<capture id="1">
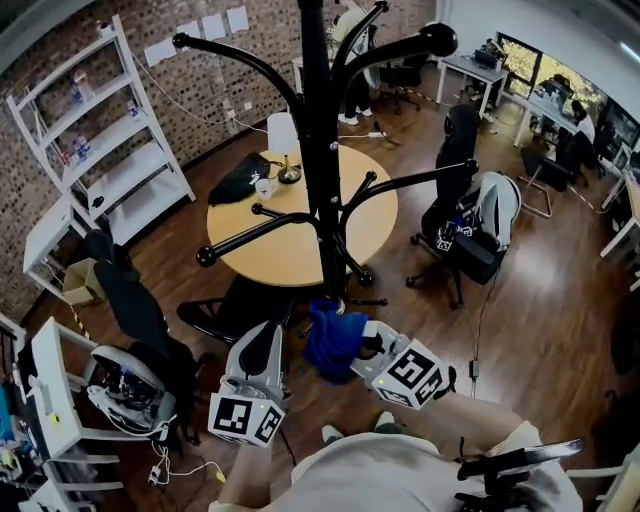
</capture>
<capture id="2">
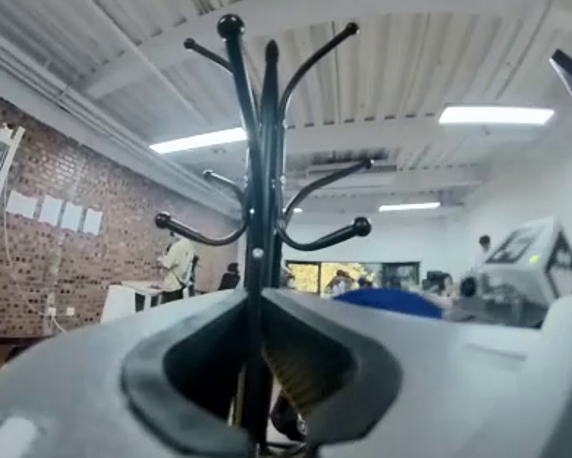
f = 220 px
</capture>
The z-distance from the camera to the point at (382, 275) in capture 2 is 4.8 meters.
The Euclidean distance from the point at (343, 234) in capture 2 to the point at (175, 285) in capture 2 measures 2.8 meters.
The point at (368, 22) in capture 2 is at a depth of 1.1 meters.
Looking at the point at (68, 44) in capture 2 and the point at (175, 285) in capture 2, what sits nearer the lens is the point at (68, 44) in capture 2.
